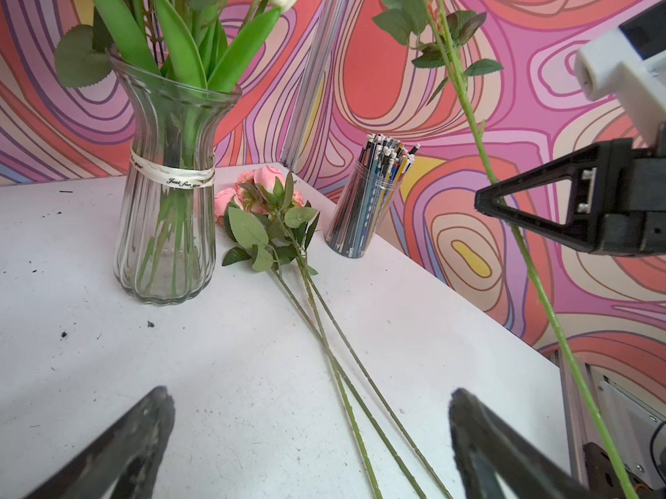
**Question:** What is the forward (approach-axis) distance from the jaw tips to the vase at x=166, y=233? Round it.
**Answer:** roughly 18cm

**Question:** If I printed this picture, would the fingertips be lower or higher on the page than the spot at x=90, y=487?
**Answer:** higher

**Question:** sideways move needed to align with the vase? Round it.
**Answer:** 13cm left

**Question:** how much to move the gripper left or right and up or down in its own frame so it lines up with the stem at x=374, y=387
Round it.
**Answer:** 8cm right / 19cm down

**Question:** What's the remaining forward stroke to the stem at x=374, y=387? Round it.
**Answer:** roughly 15cm

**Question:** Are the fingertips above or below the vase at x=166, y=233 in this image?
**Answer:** below

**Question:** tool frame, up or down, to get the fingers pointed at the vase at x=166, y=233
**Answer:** down

